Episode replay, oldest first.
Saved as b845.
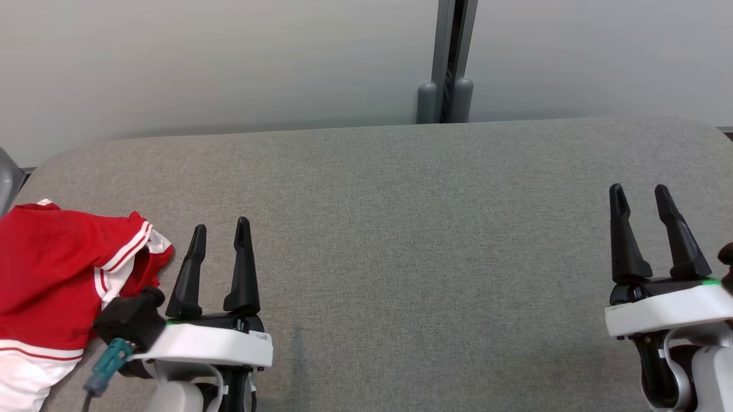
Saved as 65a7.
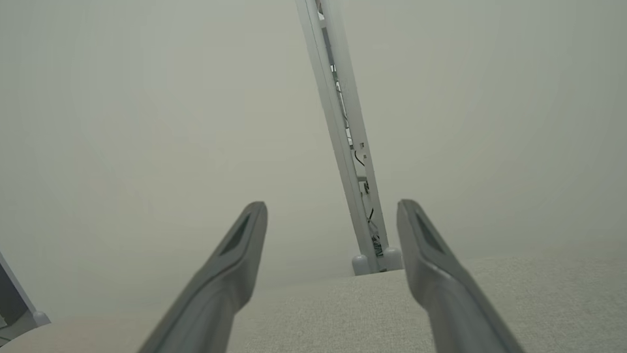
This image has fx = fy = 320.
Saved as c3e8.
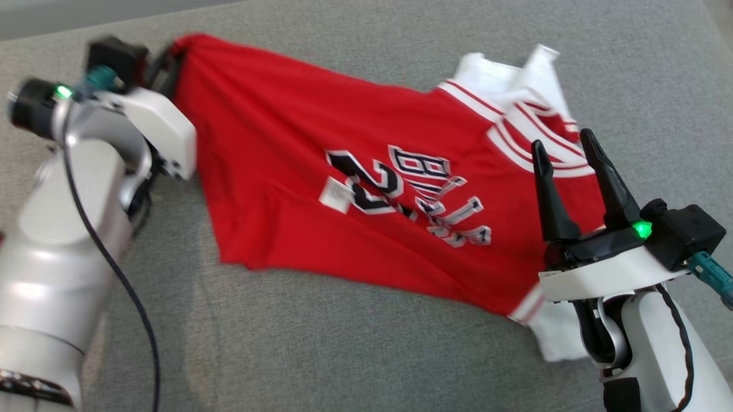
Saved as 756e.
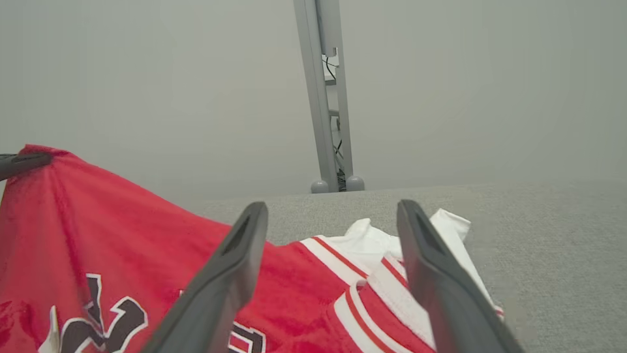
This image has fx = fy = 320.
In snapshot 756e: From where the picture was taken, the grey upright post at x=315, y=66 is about 59.3 centimeters away.
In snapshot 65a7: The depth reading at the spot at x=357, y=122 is 66.5 centimeters.
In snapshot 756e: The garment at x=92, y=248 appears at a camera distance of 23.7 centimeters.
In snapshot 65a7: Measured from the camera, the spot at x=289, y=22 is 61.8 centimeters away.
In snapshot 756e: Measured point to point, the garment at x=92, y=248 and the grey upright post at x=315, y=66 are 46.8 centimeters apart.
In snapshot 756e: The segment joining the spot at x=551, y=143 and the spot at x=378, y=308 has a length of 61.1 centimeters.
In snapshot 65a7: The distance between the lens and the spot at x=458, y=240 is 70.6 centimeters.
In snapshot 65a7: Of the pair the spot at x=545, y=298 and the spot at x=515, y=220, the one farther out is the spot at x=515, y=220.
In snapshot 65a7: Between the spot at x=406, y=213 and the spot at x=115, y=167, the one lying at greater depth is the spot at x=115, y=167.
